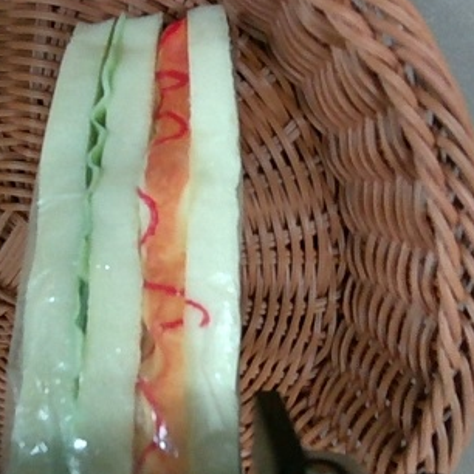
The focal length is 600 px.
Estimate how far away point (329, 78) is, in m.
0.163
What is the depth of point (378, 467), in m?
0.177
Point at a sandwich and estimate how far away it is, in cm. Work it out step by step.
Position in the image: (133, 313)
Edges: (25, 274), (239, 274)
Size in pixels = 239 - 25 = 214 px
True size ~ 5.0 cm
Depth = focal length * true size / size in pixels = 600 * 5.0 / 214 = 14.0 cm
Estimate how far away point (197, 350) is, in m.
0.130
